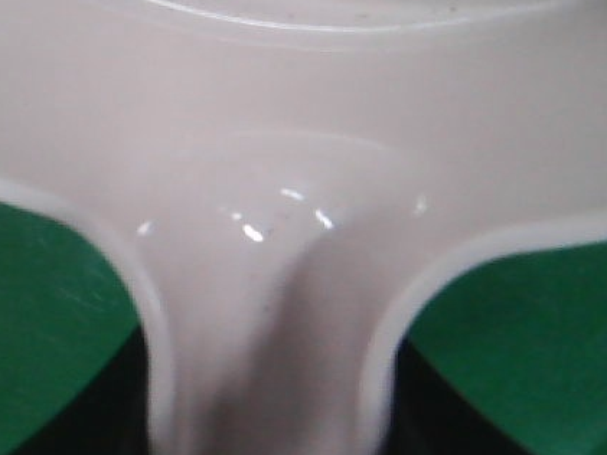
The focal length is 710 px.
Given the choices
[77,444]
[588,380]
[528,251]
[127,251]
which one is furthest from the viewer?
[588,380]

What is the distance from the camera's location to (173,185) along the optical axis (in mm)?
112

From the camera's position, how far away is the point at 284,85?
0.121m

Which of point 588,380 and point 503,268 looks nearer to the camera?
point 503,268

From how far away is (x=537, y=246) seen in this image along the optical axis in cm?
15.2

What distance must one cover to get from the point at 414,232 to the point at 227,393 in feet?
0.117

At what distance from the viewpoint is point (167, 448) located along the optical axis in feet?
0.289

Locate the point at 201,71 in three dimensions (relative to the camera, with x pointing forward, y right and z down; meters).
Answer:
(0.122, -0.018, -0.027)

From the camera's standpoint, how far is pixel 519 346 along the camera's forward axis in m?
0.192

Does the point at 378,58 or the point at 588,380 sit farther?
the point at 588,380

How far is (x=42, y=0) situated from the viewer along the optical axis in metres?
0.116

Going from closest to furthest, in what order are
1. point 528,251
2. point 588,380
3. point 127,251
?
point 127,251 → point 528,251 → point 588,380

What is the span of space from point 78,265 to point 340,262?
0.365ft

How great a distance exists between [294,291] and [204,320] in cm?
1.4

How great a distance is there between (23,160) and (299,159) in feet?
0.139

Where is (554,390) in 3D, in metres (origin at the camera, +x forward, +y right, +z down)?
(0.198, 0.066, 0.043)

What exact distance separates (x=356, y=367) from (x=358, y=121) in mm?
40

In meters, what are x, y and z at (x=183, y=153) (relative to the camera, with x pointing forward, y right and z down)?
(0.113, -0.019, -0.012)

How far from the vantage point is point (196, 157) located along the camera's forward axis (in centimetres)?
11.3

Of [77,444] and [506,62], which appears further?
[506,62]

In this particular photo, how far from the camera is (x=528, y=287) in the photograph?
0.596 ft

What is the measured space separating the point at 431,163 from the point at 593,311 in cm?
9.3

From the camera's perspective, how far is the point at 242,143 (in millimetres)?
114
